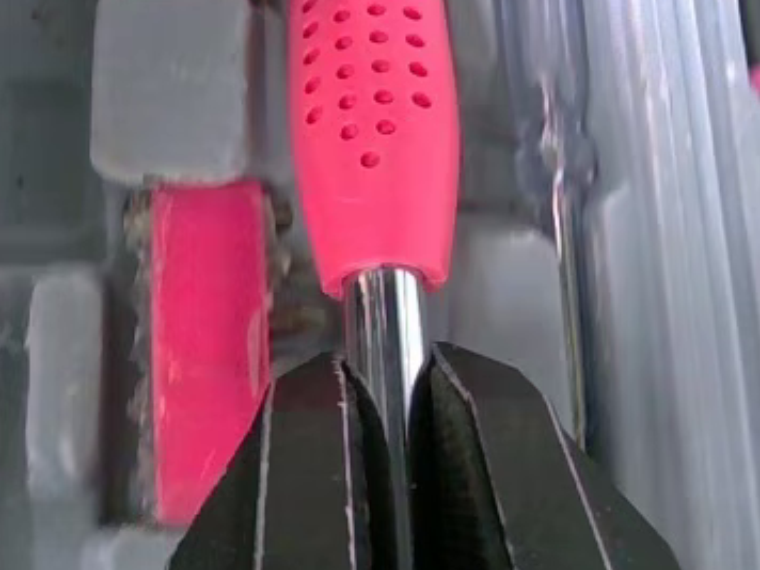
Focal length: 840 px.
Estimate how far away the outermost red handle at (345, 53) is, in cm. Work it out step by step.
Physical span ≈ 2.2 cm
Edge pixels: (288, 56), (448, 50)
Span in pixels = √((448 - 288)² + (56 - 50)²) = 160 px
Depth = focal length × physical span / span in pixels = 840 × 2.2 / 160 = 11.6 cm
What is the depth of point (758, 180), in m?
0.12
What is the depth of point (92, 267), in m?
0.12
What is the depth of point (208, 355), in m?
0.11
